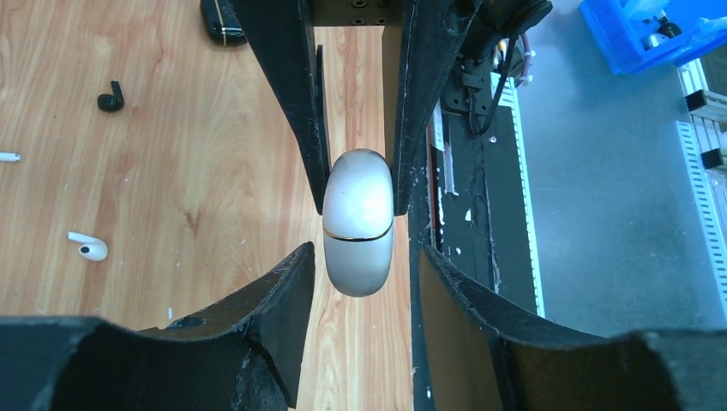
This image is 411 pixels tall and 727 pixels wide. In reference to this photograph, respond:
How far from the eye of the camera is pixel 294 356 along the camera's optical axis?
0.109 m

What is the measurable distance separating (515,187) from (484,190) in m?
0.046

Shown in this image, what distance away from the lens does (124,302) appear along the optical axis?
0.282m

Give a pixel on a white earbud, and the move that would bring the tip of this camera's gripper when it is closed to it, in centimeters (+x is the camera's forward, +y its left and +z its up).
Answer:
(89,247), offset (12.2, 20.6, -1.1)

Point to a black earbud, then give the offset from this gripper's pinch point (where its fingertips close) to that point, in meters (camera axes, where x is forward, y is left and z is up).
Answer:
[108,97], offset (0.154, 0.215, 0.110)

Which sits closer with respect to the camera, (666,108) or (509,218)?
(509,218)

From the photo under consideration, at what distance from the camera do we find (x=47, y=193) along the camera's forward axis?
0.282 m

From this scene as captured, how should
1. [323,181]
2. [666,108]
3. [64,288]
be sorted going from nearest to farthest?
[323,181] < [64,288] < [666,108]

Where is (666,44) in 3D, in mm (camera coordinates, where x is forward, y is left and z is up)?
(514, -415, 231)

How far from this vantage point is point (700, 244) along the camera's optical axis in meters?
0.554

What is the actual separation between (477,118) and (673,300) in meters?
0.371

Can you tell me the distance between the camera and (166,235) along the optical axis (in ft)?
0.998

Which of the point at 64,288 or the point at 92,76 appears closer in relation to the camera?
the point at 64,288

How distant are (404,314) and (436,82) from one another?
0.286 meters

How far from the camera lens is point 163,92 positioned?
0.333 meters

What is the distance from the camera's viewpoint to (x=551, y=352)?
0.149ft

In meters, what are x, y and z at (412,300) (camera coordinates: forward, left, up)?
(0.369, -0.042, -0.092)

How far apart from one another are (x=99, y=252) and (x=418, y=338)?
0.281 meters

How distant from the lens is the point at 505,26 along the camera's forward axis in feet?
1.271
